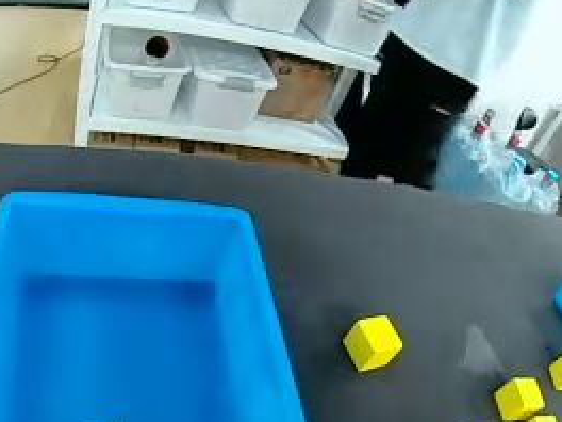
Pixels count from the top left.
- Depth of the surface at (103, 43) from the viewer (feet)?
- Around 4.5 feet
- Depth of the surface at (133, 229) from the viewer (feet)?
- Around 0.9 feet
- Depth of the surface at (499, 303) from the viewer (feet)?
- Around 1.5 feet
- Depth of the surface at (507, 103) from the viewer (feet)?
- Around 8.0 feet
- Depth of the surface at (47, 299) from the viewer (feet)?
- Around 0.9 feet
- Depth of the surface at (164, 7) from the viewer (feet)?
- Around 4.3 feet
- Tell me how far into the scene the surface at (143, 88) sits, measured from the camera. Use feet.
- Around 4.8 feet
